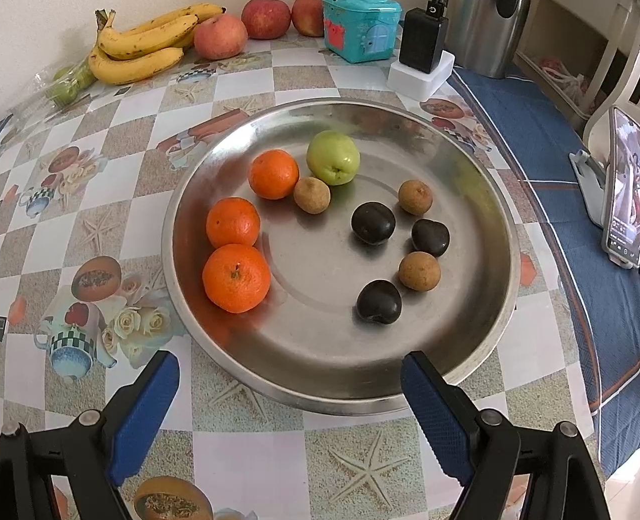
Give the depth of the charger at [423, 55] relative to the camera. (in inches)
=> 9.9 inches
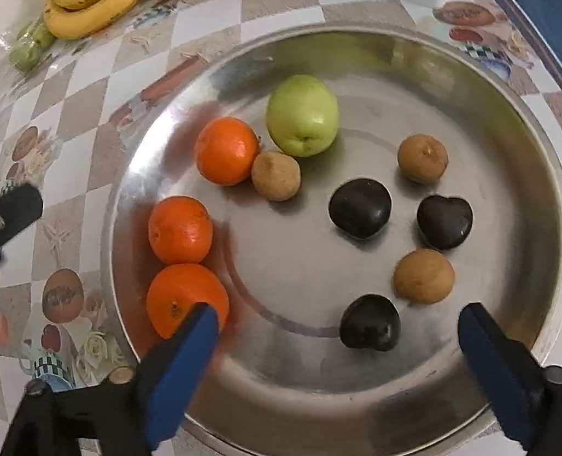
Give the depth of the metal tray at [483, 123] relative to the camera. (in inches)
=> 5.8 inches
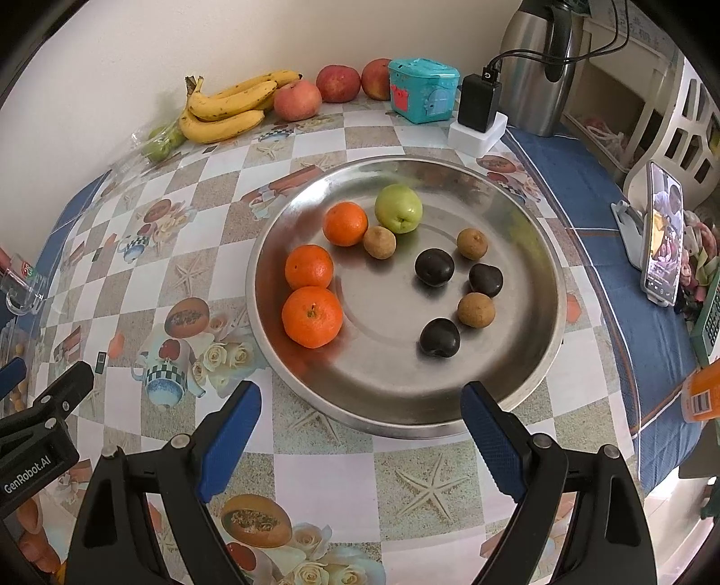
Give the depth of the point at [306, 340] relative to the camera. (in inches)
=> 6.6 inches
